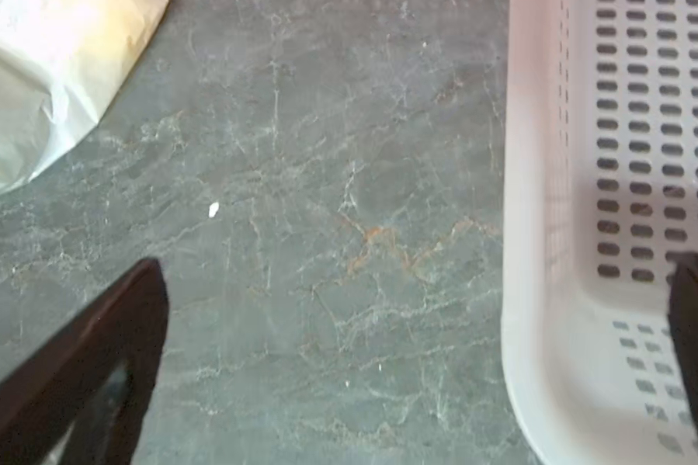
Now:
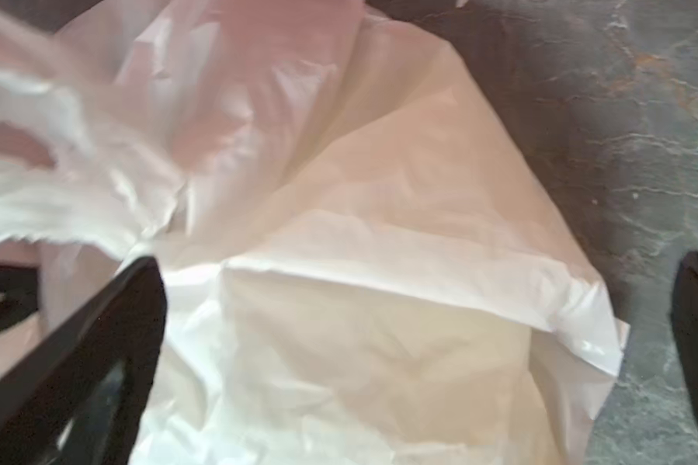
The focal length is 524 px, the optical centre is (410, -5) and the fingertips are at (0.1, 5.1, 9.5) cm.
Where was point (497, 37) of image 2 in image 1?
[248, 238]
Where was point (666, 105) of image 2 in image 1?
[395, 272]
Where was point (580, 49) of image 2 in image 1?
[320, 234]
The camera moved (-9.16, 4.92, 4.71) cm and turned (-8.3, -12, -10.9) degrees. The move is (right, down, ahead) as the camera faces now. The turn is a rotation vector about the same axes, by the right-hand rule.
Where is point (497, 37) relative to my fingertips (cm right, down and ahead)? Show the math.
Same point in image 1: (248, 238)
Lens distortion: small
Without the rotation = (248, 238) rotated by (8.3, 12, 10.9) degrees = (335, 121)
Disparity in x = 335 - 497 = -162 px
Pixels from centre = 335 - 410 = -75 px
Depth = (focal length * move right - pixels from centre * move ahead) / disparity = (524 * (-9.16) - (-75) * 4.71) / (-162) = (-4799.84 - (-353.25)) / (-162) = -4446.59 / (-162) = 27.4 cm
Right of the camera = (x - centre x) * depth / focal length = (497 - 410) * 27.4 / 524 = 4.5 cm
Down from the camera = (y - centre y) * depth / focal length = (37 - (-5)) * 27.4 / 524 = 2.2 cm
Offset = (right, down, depth) - fingertips = (4.5, 2.2, 27.4) - (0.1, 5.1, 9.5) = (4.4, -2.9, 17.9) cm
Is that point where the fingertips would close? no
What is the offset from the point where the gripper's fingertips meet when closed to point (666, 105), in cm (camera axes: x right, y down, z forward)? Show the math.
Same point in image 1: (395, 272)
Lens distortion: small
Without the rotation = (395, 272) rotated by (8.3, 12, 10.9) degrees = (460, 186)
Disparity in x = 460 - 666 = -206 px
Pixels from centre = 460 - 410 = 50 px
Depth = (focal length * move right - pixels from centre * move ahead) / disparity = (524 * (-9.16) - 50 * 4.71) / (-206) = (-4799.84 - 235.5) / (-206) = -5035.34 / (-206) = 24.4 cm
Right of the camera ≈ 12.0 cm
Down from the camera ≈ 4.8 cm
Offset = (right, down, depth) - fingertips = (12.0, 4.8, 24.4) - (0.1, 5.1, 9.5) = (11.9, -0.3, 14.9) cm
Is that point where the fingertips would close? no
